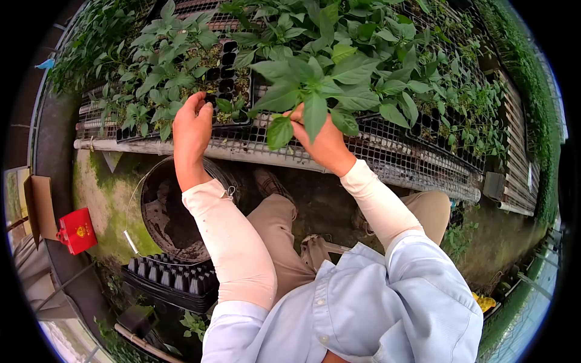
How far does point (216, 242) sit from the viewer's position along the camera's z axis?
0.244m

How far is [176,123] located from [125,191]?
97.6 centimetres

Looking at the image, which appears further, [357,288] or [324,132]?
[324,132]

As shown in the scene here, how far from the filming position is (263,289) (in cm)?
25.0

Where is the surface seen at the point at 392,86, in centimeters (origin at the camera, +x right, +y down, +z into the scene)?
(16.1, -15.7, 23.2)

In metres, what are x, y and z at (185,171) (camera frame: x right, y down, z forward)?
(-0.142, -0.019, 0.224)

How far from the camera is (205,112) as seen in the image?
25.7 cm

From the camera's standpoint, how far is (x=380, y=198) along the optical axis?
0.300 m

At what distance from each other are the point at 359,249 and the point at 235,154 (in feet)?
1.439

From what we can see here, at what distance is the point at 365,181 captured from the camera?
29.8 centimetres

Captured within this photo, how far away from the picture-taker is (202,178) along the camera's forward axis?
0.804ft

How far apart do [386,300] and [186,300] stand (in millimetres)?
399

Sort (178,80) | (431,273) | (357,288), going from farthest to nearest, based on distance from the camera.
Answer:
(178,80), (357,288), (431,273)

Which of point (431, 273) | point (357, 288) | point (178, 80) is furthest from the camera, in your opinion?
point (178, 80)

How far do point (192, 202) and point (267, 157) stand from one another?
286mm

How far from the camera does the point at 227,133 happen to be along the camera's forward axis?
0.483 meters

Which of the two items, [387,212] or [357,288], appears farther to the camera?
[387,212]

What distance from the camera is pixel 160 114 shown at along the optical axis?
278 millimetres

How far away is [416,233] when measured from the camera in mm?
254

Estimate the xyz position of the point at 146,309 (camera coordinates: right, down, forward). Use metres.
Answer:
(-1.284, 1.102, 0.993)

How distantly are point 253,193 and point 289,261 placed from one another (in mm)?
475

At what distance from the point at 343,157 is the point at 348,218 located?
0.602 metres

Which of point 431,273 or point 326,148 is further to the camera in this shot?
point 326,148
